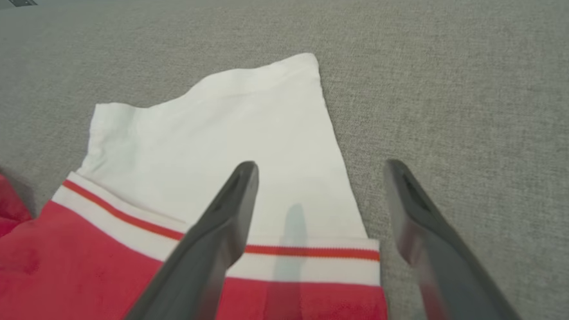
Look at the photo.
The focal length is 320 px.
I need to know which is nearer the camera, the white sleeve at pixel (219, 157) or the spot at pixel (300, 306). spot at pixel (300, 306)
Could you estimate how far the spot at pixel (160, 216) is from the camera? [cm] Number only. 15.2
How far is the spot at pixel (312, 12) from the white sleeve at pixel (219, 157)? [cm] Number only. 12.4
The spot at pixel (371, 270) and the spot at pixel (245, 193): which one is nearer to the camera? spot at pixel (245, 193)
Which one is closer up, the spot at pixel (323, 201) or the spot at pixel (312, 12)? spot at pixel (323, 201)
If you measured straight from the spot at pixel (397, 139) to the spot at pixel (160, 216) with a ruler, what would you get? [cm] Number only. 11.6
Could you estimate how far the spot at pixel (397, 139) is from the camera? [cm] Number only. 14.3
